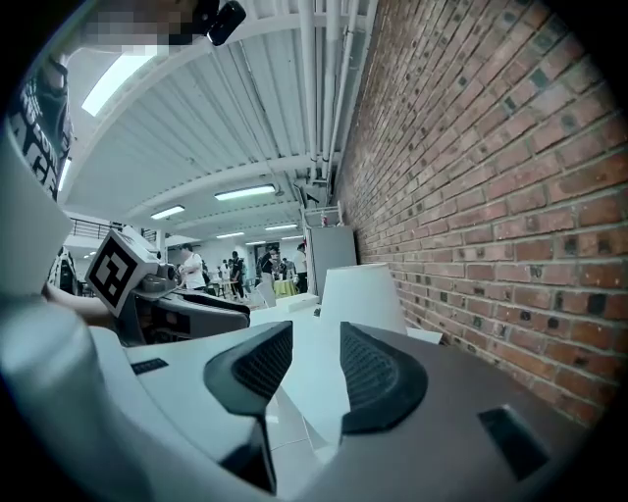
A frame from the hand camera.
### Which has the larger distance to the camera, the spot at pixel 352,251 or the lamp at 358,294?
It would be the spot at pixel 352,251.

